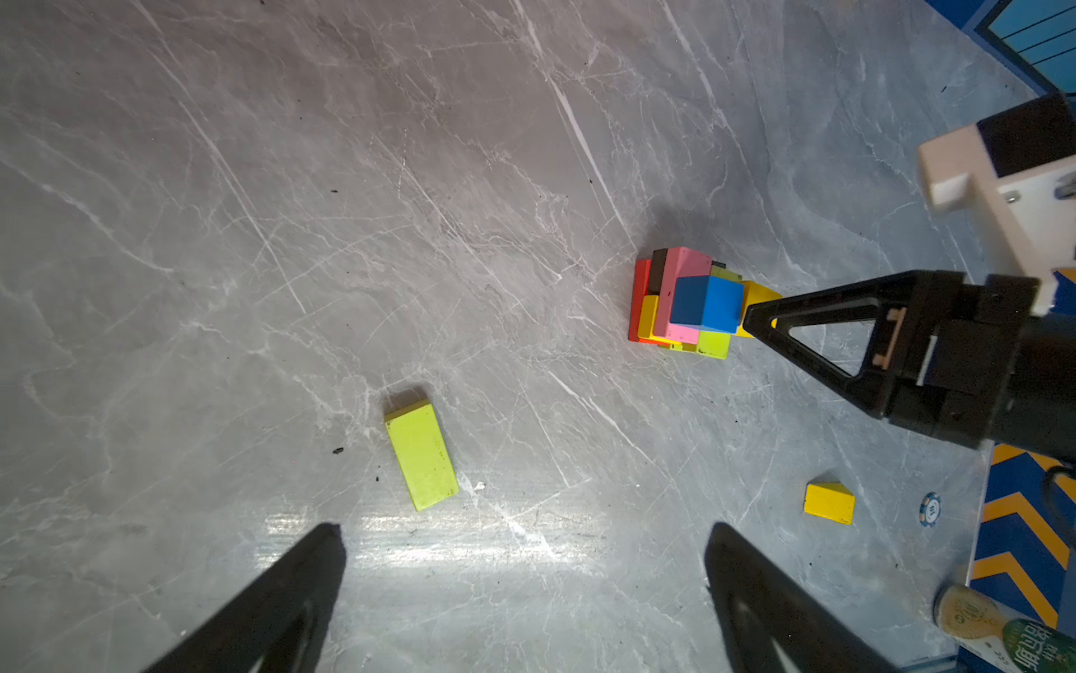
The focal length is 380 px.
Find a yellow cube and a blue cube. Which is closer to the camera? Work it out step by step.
Yellow cube: pixel (831, 501), depth ~ 37.9 cm
Blue cube: pixel (708, 300), depth ~ 23.3 cm
Compare the depths: 23.3 < 37.9
Closer: blue cube
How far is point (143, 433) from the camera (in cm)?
20.5
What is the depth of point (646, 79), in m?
0.29
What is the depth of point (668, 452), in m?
0.33
